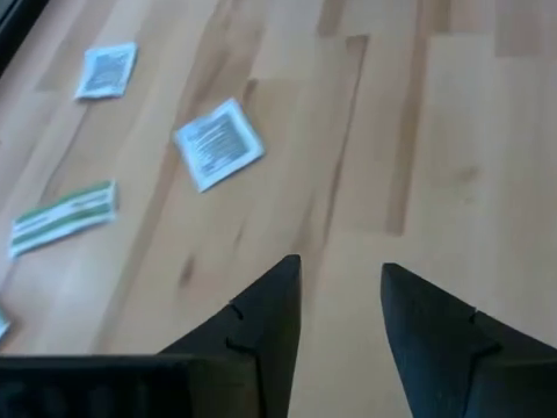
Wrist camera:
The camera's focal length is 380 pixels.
is the white packet at (219, 142) over 10 cm wide
True or false? Answer: False
Length of the straight line joining the white packet at (219, 142) and the green strip at (62, 217) (cm)? Leave out the unit. Answer: 13.1
